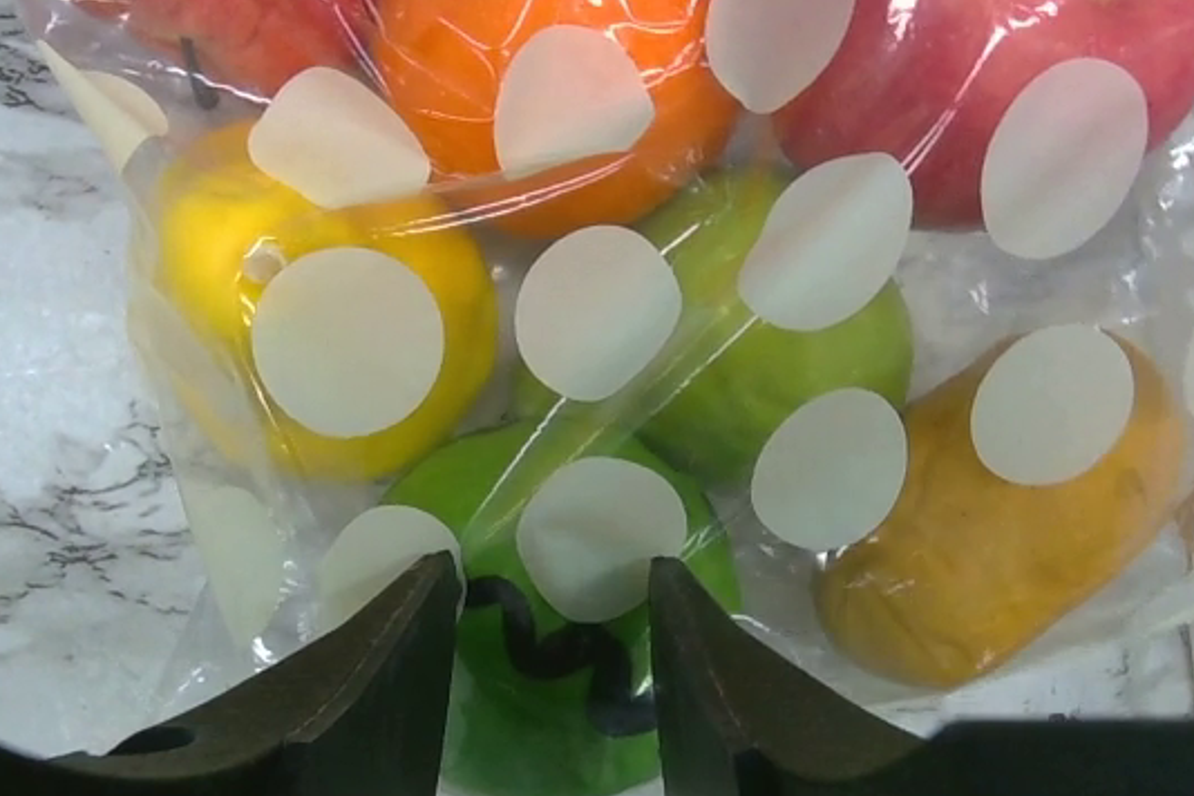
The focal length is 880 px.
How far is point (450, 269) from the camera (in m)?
0.138
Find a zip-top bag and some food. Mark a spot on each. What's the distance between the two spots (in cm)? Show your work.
Zip-top bag: at (830, 242), depth ≈ 13.6 cm
Food: at (564, 32), depth ≈ 13.8 cm
Offset in the image plane ≈ 5.3 cm
Depth offset = 13.8 − 13.6 = 0.2 cm
Distance = √(offset in the image plane² + depth offset²) = √(5.3² + 0.2²) = 5.3 cm
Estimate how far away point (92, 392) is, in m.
0.208
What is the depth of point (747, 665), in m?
0.095
